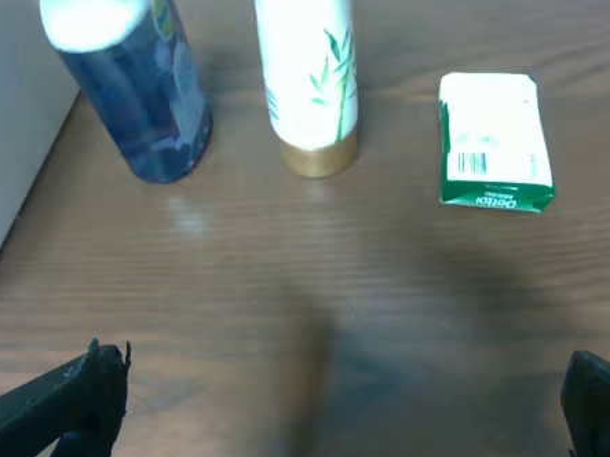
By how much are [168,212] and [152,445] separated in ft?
0.40

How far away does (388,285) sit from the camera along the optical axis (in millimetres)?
218

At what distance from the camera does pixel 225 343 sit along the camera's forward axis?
0.21 m

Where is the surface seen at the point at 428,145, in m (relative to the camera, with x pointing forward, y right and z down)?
(0.267, 0.076, -0.051)

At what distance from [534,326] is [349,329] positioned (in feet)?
0.28

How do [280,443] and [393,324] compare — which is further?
[393,324]

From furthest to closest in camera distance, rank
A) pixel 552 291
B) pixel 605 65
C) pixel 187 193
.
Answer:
pixel 605 65
pixel 187 193
pixel 552 291

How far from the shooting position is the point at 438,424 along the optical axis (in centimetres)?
18.1

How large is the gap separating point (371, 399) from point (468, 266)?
0.08 m

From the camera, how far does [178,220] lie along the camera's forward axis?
25.5 centimetres

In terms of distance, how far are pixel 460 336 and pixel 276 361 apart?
85 mm

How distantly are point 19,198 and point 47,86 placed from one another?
7.7 centimetres

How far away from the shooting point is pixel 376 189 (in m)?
0.25

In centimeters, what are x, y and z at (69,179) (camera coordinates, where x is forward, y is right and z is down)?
(28.2, -14.2, -3.0)

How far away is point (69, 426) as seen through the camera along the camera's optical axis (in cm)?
8.3

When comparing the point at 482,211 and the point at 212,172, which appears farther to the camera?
the point at 212,172

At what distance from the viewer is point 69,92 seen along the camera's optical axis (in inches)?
12.47

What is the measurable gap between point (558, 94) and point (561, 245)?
121mm

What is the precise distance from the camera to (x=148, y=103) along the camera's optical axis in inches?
8.91

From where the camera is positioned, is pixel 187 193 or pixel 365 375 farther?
pixel 187 193

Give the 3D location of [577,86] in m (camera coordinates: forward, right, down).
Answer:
(0.283, 0.183, -0.096)

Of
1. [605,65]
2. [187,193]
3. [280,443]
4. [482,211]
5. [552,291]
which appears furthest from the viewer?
[605,65]

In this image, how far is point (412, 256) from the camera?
0.23 meters
